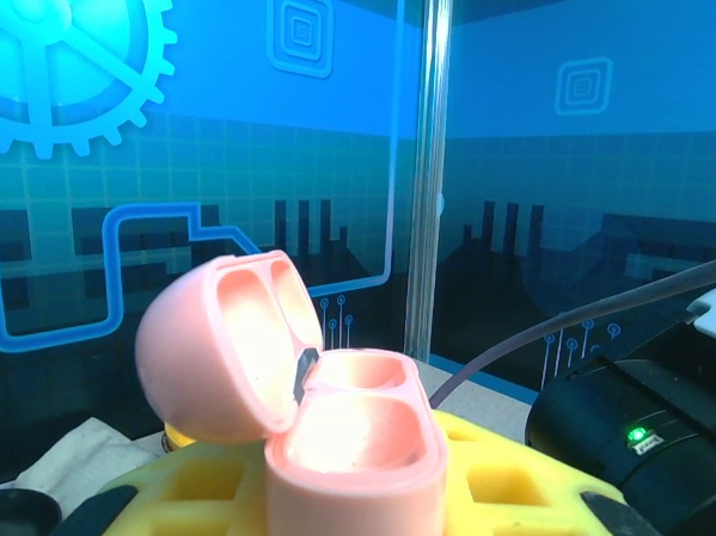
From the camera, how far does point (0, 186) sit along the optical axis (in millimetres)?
452

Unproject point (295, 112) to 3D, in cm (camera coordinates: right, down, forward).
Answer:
(-9.1, -22.6, 67.6)

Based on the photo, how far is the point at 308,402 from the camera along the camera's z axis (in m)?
0.06

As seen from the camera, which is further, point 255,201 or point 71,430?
point 255,201

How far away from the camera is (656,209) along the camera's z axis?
623 millimetres

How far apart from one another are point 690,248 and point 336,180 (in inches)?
19.67

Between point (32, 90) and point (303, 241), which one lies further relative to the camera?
point (303, 241)

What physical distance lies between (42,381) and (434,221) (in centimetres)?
65.1

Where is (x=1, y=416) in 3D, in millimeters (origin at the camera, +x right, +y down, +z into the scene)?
(-377, 157, 480)

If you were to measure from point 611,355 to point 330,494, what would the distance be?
0.438 ft

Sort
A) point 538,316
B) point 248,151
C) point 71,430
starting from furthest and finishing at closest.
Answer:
point 538,316, point 248,151, point 71,430

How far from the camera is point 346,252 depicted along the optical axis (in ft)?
2.58

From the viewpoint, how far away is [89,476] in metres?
0.46

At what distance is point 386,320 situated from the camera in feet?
2.90

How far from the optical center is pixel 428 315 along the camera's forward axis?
2.985ft

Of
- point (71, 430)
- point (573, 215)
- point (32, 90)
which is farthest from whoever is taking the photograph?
point (573, 215)

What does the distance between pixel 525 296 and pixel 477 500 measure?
0.75 m

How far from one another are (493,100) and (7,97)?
66.4 centimetres

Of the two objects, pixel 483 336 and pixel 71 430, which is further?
pixel 483 336

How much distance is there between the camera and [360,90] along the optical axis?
75.3 cm

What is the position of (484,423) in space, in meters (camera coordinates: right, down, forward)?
(0.177, 0.217, 0.650)

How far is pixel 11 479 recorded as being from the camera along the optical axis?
49.3cm

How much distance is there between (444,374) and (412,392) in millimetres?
769
